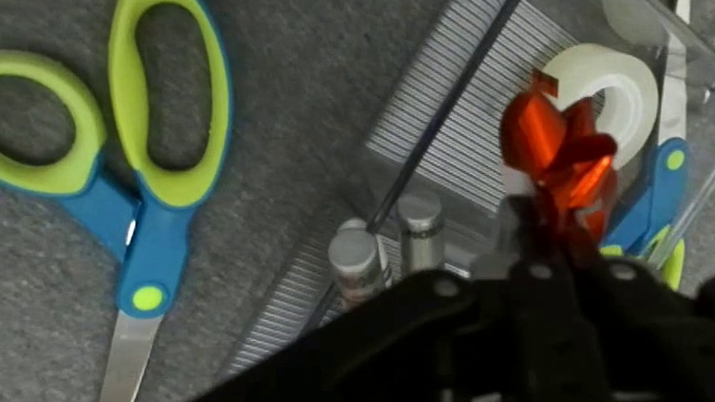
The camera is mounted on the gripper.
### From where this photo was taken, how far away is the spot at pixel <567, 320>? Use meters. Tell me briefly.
The spot at pixel <567, 320> appears at a camera distance of 0.103 m.

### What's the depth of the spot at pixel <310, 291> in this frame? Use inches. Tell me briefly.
The spot at pixel <310, 291> is at a depth of 11.4 in.

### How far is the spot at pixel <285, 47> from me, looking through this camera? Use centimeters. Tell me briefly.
In this image, the depth of the spot at pixel <285, 47> is roughly 24.1 cm.

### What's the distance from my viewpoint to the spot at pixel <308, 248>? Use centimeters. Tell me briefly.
In this image, the depth of the spot at pixel <308, 248> is roughly 28.0 cm.

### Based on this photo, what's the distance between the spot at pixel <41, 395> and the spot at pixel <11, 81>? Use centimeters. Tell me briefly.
distance from the spot at pixel <41, 395> to the spot at pixel <11, 81> is roughly 12.1 cm

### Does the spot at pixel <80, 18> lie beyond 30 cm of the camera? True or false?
false

